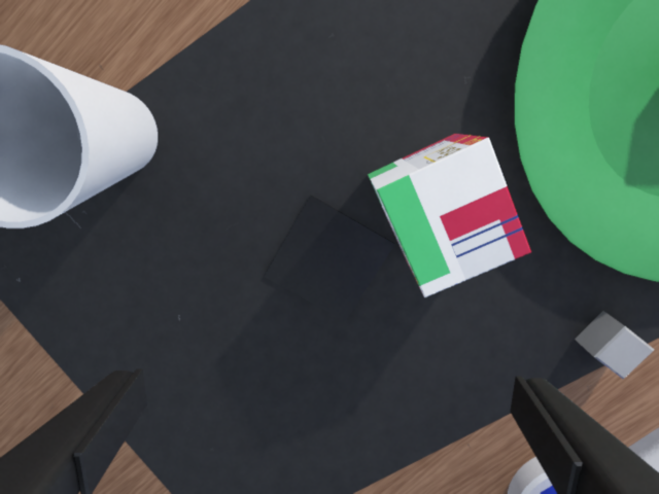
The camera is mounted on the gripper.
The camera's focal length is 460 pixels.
[INFO] the box located at column 450, row 211 camera distance (cm): 25.2
[INFO] camera depth of the spot at pixel column 148, row 361 (cm): 36.0
[INFO] the block located at column 614, row 345 depth estimate (cm): 31.9
[INFO] the spot at pixel column 476, row 346 or the cup located at column 55, row 139 in front: cup located at column 55, row 139
[INFO] depth reading for the spot at pixel column 83, row 46 (cm): 30.0
